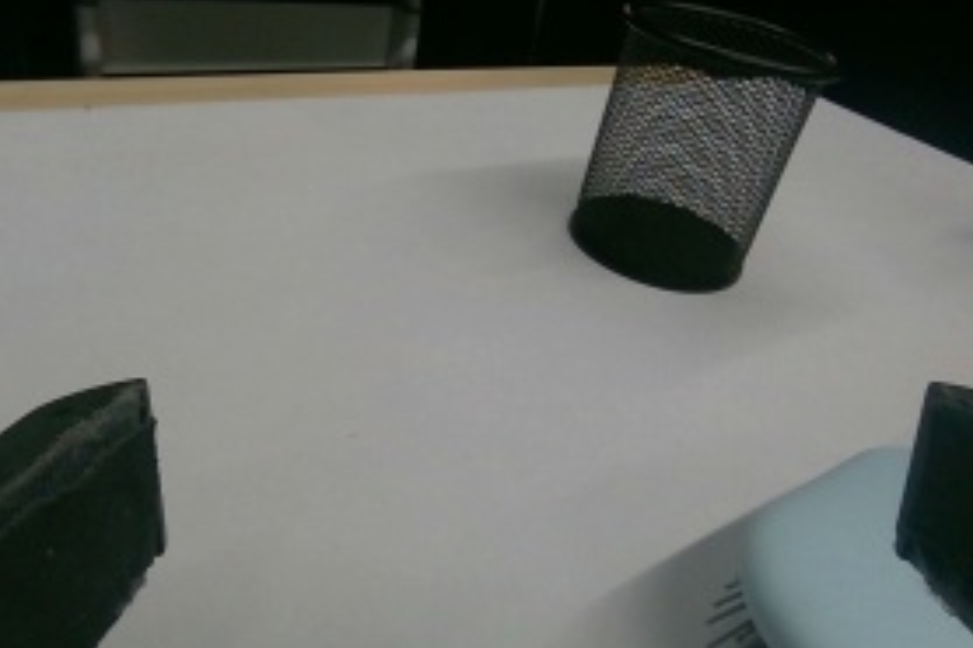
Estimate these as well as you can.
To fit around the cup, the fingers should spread 76 mm.
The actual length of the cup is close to 125 mm.
